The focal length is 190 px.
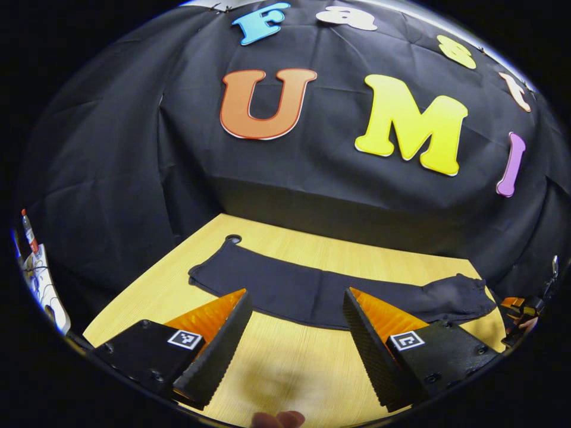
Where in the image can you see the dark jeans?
(304, 291)

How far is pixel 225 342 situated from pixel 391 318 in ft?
0.319

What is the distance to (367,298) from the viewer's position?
114mm

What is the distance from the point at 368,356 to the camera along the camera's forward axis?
6.8 cm

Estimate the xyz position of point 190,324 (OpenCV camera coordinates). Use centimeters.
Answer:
(-5.7, 7.1, 8.2)

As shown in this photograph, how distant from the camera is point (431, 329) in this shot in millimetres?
56

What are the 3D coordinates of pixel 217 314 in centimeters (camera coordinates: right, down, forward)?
(-4.4, 7.0, 9.9)

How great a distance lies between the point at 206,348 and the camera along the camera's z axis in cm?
6.3

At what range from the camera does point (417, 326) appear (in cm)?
6.8

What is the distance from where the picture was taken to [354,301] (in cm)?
11.3

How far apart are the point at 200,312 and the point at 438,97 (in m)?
0.499

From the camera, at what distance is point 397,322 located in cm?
7.8

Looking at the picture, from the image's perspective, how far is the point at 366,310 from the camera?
0.324ft

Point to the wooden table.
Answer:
(286, 380)

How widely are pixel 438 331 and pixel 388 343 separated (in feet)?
0.090
